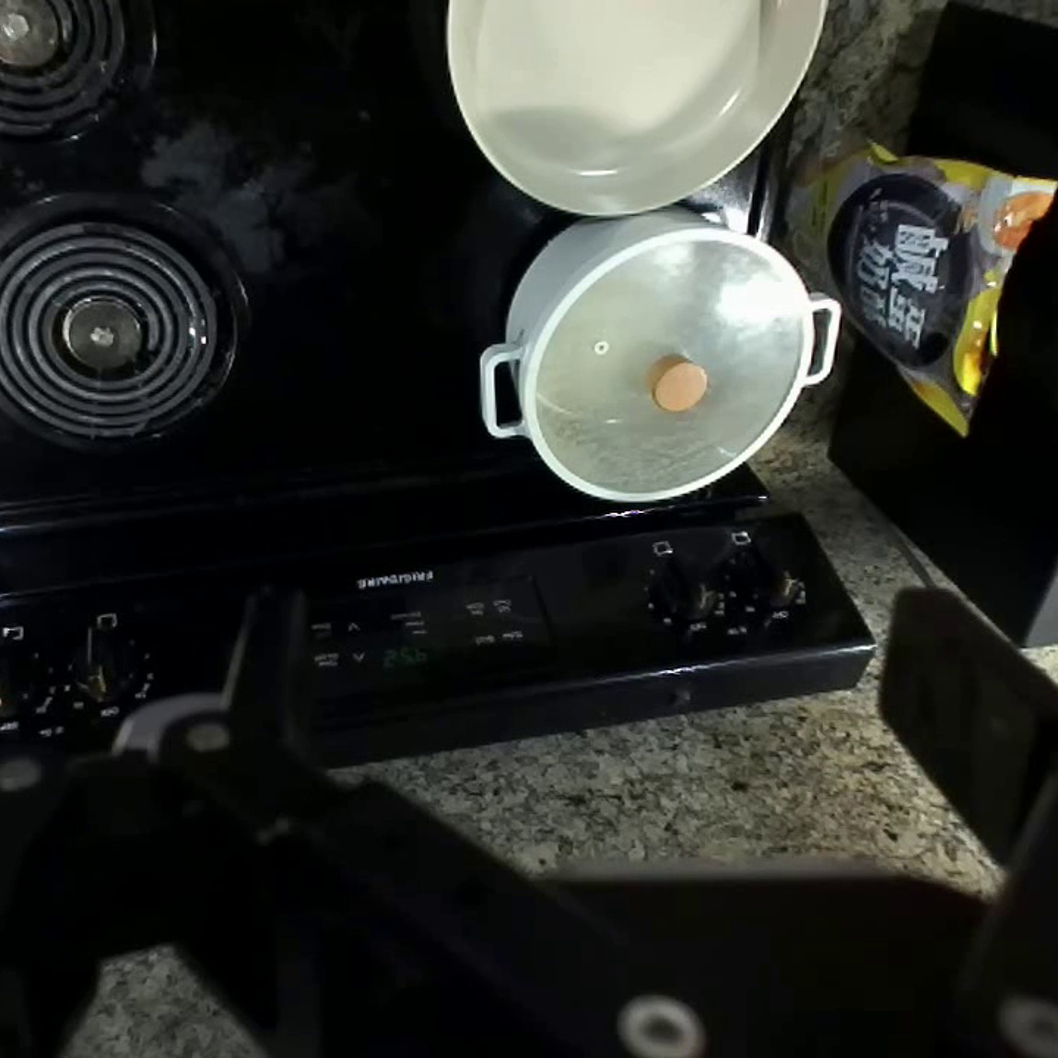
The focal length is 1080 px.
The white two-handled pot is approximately 24.1 cm in width.
